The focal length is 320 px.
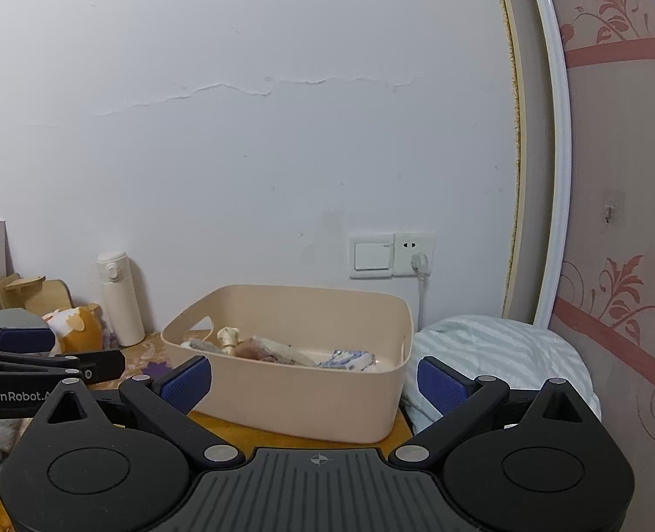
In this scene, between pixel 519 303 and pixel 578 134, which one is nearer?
pixel 578 134

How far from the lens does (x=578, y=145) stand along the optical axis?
17.57 inches

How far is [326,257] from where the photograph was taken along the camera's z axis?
1.979 ft

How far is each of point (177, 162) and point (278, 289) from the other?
0.289 m

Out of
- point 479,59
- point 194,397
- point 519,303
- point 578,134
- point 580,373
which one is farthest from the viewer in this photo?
point 519,303

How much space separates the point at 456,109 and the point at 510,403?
24.45 inches

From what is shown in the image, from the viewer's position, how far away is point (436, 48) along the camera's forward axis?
0.506m

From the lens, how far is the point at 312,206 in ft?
1.873

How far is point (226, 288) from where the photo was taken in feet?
1.618

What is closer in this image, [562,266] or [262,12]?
[262,12]

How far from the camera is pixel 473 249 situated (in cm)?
64.7

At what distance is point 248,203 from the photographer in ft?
1.810

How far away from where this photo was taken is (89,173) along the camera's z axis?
1.562 feet

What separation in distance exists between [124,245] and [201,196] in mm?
183

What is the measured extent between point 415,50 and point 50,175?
2.476 ft

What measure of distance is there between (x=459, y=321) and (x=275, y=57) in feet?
1.839

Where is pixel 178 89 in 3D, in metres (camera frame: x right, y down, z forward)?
(-0.258, -0.316, 0.466)

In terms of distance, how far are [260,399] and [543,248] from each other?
701mm

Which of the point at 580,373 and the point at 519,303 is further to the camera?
the point at 519,303

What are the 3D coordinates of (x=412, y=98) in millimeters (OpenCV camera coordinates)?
(159, -314, 535)

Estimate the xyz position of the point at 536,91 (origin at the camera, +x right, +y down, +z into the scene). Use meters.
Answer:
(0.466, -0.398, 0.536)

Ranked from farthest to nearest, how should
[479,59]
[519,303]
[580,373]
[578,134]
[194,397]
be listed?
[519,303], [479,59], [578,134], [580,373], [194,397]

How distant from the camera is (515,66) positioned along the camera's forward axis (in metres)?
0.533
